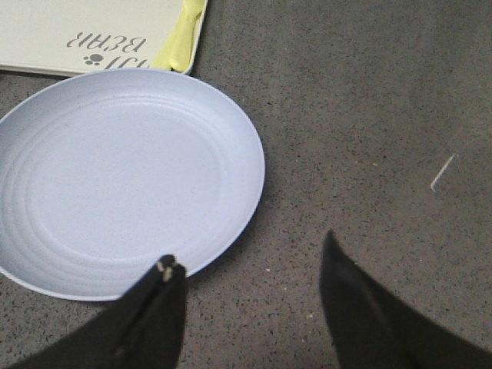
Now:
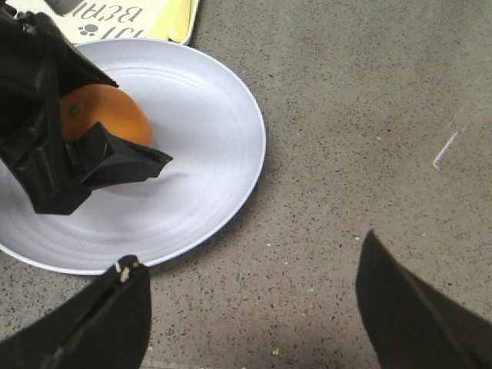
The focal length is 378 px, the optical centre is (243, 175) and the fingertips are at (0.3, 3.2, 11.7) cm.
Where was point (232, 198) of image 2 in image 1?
[232, 224]
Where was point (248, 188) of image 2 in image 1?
[248, 214]
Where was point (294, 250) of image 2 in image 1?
[293, 275]
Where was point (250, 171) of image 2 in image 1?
[250, 197]
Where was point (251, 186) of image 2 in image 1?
[251, 212]
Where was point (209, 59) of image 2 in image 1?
[209, 88]
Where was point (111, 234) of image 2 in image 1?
[112, 259]
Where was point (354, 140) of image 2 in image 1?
[351, 166]
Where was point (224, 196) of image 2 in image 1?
[224, 222]
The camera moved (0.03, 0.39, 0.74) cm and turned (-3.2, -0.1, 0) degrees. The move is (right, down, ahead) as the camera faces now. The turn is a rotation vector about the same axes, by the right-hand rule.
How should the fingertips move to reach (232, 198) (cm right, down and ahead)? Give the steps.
Same point in image 1: (232, 224)
Lens distortion: small
Corrected for the turn = (232, 224) rotated by (3.2, 0.1, 0) degrees = (233, 203)
Disparity in y = 203 - 198 = 5 px, too small to triangulate
Depth by eye ~ 27.9 cm
Right of the camera = (x - centre x) * depth / focal length = (232 - 243) * 27.9 / 378 = -0.8 cm
Down from the camera = (y - centre y) * depth / focal length = (198 - 175) * 27.9 / 378 = 1.7 cm
Offset = (right, down, depth) - fingertips = (-0.8, 1.7, 27.9) - (0.3, 3.2, 11.7) = (-1.1, -1.5, 16.2) cm
Between the fingers? no
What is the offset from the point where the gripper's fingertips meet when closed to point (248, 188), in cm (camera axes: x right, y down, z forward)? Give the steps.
Same point in image 1: (248, 214)
Lens distortion: small
Corrected for the turn = (248, 214) rotated by (3.2, 0.1, 0) degrees = (249, 193)
Disparity in y = 193 - 188 = 5 px, too small to triangulate
Depth by eye ~ 27.2 cm
Right of the camera = (x - centre x) * depth / focal length = (248 - 243) * 27.2 / 378 = 0.4 cm
Down from the camera = (y - centre y) * depth / focal length = (188 - 175) * 27.2 / 378 = 0.9 cm
Offset = (right, down, depth) - fingertips = (0.4, 0.9, 27.2) - (0.3, 3.2, 11.7) = (0.1, -2.3, 15.5) cm
Between the fingers? no
